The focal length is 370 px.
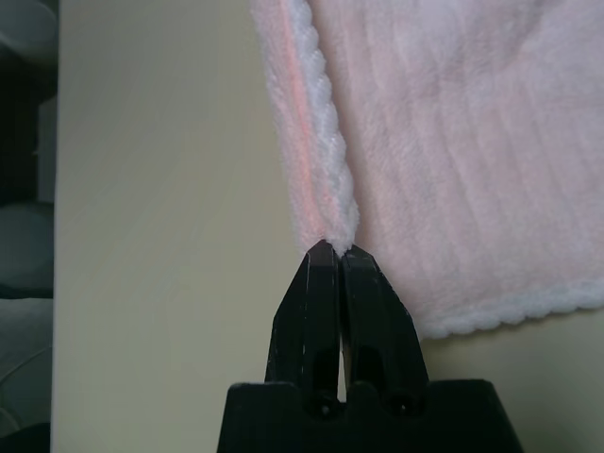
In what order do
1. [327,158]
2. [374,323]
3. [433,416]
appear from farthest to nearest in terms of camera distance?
[327,158], [374,323], [433,416]

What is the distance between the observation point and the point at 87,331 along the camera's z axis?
16.9 cm

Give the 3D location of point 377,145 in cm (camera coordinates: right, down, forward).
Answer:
(3.5, -3.6, 16.6)

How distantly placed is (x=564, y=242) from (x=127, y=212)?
0.629ft

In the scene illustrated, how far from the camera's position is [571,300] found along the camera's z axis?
142 millimetres

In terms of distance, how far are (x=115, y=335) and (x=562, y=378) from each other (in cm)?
18.5

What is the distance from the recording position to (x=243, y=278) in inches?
6.43

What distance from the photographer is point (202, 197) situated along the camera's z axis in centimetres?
17.3

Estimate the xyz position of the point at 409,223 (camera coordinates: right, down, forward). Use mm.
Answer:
(46, -2, 156)

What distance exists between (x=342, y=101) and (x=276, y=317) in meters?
0.118

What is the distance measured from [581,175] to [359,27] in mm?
118

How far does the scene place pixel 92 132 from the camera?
0.189m

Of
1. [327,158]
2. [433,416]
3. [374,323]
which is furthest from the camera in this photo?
[327,158]

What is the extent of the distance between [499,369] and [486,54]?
13.6 centimetres

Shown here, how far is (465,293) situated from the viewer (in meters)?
0.141

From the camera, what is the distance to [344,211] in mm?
131

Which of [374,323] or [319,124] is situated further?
[319,124]

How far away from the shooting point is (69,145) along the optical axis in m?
0.189

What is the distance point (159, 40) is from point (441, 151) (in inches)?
6.09

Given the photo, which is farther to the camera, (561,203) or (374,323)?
(561,203)

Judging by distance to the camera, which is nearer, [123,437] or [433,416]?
[433,416]

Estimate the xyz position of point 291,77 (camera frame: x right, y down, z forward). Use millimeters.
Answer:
(-3, -62, 153)

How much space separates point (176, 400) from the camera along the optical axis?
0.517 feet
